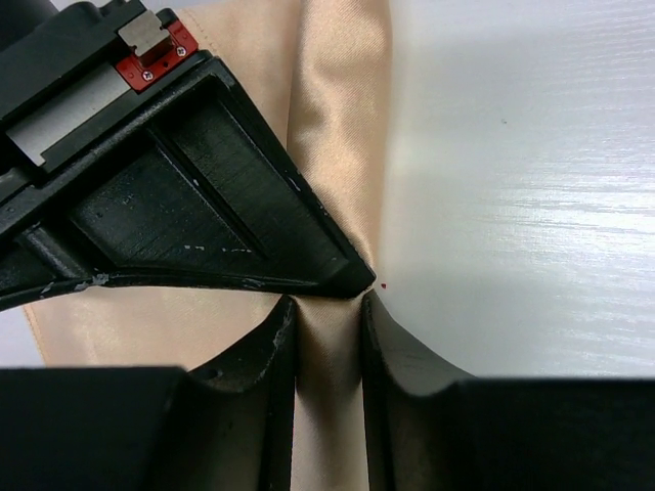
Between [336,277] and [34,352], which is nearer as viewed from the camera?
[336,277]

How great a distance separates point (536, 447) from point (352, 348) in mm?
113

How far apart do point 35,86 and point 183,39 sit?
0.03m

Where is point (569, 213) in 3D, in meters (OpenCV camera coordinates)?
(0.076, -0.011, 0.128)

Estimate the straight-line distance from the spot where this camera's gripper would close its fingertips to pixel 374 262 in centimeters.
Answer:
2.1

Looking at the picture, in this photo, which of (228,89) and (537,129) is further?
(537,129)

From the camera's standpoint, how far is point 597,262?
4.87 inches

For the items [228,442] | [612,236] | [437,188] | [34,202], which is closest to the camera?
[228,442]

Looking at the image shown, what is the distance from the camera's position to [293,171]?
0.12 meters

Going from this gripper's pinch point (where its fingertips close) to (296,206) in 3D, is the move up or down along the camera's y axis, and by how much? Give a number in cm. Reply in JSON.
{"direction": "up", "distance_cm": 3.1}

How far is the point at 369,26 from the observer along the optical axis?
0.498 ft

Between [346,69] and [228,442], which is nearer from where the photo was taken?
[228,442]

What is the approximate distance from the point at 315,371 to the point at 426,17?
0.14m

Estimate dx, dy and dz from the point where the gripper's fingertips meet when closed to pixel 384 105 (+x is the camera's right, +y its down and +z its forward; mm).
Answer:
(21, -73, 5)

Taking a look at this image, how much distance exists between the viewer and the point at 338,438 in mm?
146

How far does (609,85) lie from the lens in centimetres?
12.5

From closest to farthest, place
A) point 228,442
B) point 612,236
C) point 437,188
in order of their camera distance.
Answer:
point 228,442 → point 612,236 → point 437,188

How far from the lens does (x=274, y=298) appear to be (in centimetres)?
16.9

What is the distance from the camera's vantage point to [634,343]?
11.8 centimetres

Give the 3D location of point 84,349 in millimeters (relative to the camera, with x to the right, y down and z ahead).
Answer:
(-133, 55, 212)

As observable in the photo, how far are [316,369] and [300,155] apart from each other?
0.08 meters

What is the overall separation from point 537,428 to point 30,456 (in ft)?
0.13

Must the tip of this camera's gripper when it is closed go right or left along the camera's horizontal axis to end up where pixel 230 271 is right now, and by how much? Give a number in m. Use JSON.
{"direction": "left", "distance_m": 0.028}

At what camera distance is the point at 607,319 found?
12.1 cm

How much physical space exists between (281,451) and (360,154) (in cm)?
10.3

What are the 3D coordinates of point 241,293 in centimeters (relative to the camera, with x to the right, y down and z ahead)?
(-4.0, 2.0, 17.6)

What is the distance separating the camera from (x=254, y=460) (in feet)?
0.21
